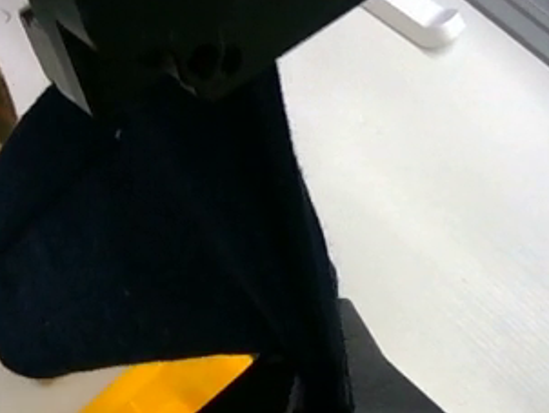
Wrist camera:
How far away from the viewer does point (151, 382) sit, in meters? I'd say 0.354 meters.
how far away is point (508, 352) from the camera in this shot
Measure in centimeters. Approximately 43.6 centimeters.
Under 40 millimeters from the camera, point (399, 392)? no
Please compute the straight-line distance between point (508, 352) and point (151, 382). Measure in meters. My estimate is 0.223 meters.
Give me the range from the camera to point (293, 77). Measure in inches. Somewhere near 20.7 inches.
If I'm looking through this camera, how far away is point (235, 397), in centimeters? 9.4 centimeters from the camera.
